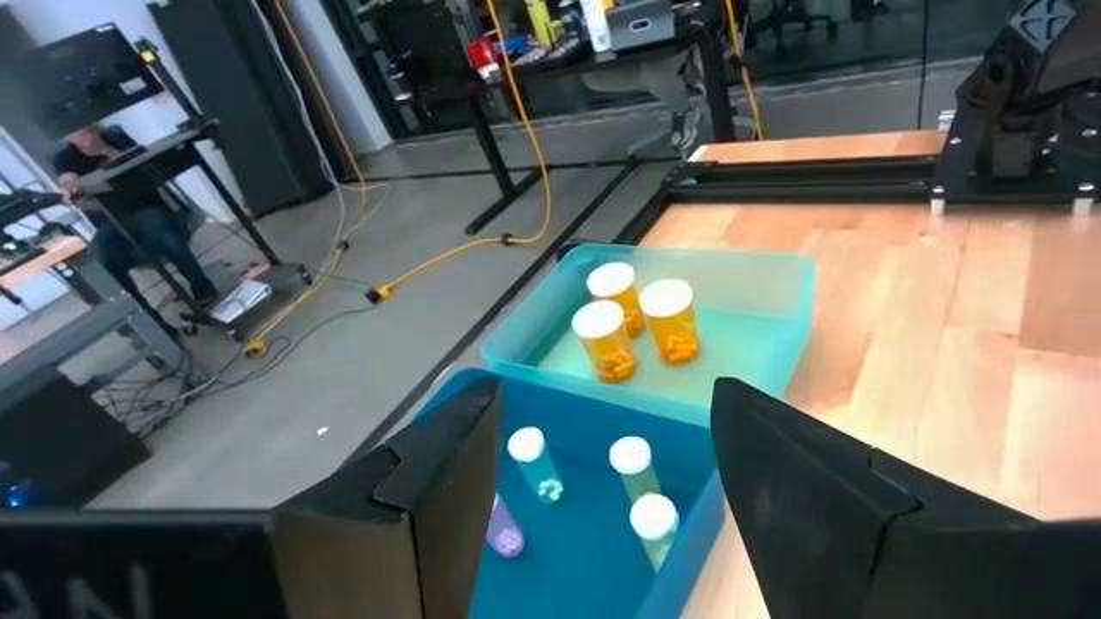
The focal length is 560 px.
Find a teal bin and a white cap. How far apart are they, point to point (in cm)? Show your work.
Teal bin: at (750, 284), depth ≈ 51.2 cm
White cap: at (651, 509), depth ≈ 33.2 cm
Offset across the image ≈ 18.9 cm
Depth offset = 51.2 − 33.2 = 18.0 cm
Straight-line distance = √(offset across the image² + depth offset²) = √(18.9² + 18.0²) = 26.1 cm
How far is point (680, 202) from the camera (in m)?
0.756
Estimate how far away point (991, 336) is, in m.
0.424
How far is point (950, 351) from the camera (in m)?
0.425
